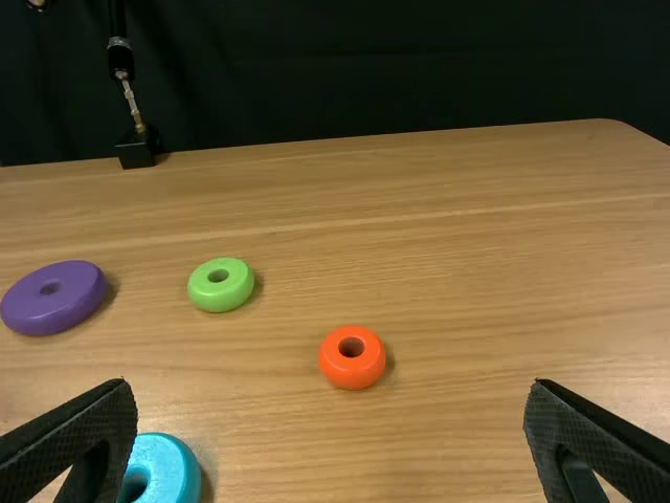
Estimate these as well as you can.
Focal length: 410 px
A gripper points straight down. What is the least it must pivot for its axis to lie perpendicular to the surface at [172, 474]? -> ~0°.
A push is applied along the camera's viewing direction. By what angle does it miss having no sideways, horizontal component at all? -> ~53°.
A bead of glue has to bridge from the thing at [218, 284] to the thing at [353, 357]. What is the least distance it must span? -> ~8.4 centimeters.
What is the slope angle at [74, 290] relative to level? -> ~0°.
